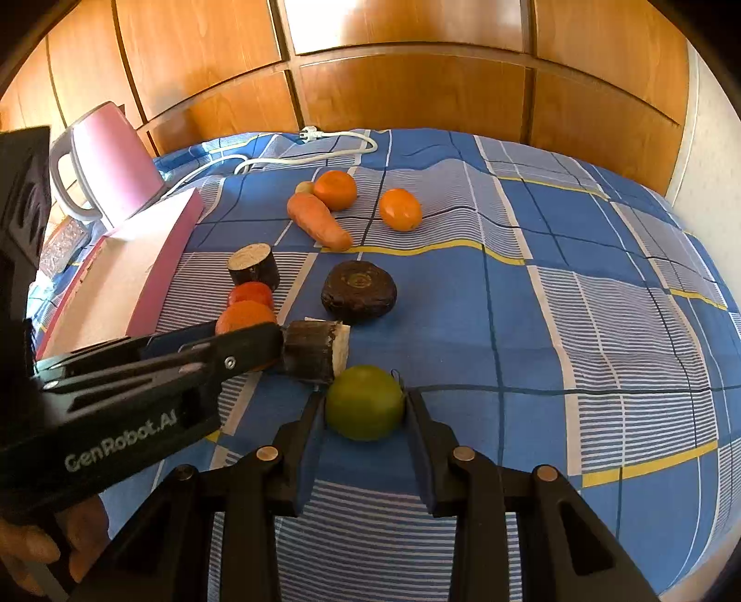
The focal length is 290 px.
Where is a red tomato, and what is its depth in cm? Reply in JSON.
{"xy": [250, 291], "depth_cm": 16.6}
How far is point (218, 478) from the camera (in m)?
0.067
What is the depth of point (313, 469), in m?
0.086
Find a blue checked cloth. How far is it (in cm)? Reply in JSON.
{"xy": [559, 320], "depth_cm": 14.9}
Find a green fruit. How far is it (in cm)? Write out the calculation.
Position in the image: (364, 398)
Opposite edges: (326, 403), (404, 403)
Apparent size = 404 − 326 = 78 px
Real size ≈ 3.1 cm
Depth = focal length × real size / apparent size = 290 × 3.1 / 78 = 11.5 cm
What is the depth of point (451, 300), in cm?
16.8
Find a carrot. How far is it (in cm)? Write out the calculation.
Position in the image: (312, 216)
Opposite edges: (308, 234), (329, 212)
Apparent size = √((329 − 308)² + (234 − 212)²) = 30 px
Real size ≈ 2.4 cm
Depth = focal length × real size / apparent size = 290 × 2.4 / 30 = 23.2 cm
